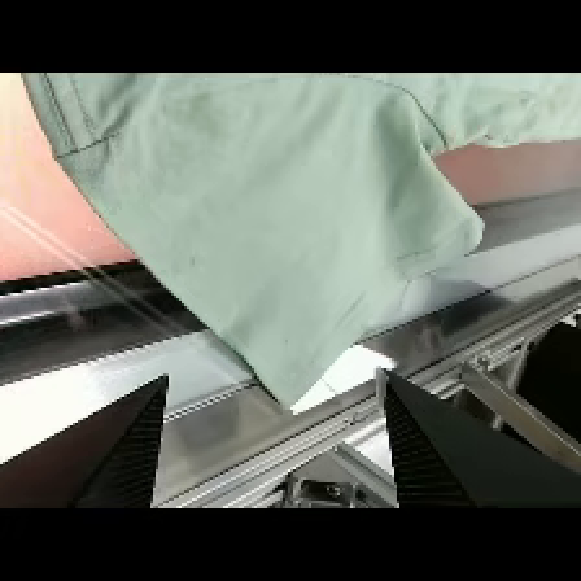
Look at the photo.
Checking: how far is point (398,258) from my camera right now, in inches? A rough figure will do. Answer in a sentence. In camera coordinates, point (398,258) has a depth of 14 inches.
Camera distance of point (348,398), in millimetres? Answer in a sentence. The estimated depth of point (348,398) from the camera is 414 millimetres.
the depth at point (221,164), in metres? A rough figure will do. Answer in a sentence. The distance between the lens and point (221,164) is 0.26 metres.
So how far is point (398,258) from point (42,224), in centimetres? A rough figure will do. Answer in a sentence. The Euclidean distance from point (398,258) to point (42,224) measures 21 centimetres.
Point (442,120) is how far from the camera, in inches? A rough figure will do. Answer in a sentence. Point (442,120) has a depth from the camera of 14 inches.
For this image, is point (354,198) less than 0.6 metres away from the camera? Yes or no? Yes.
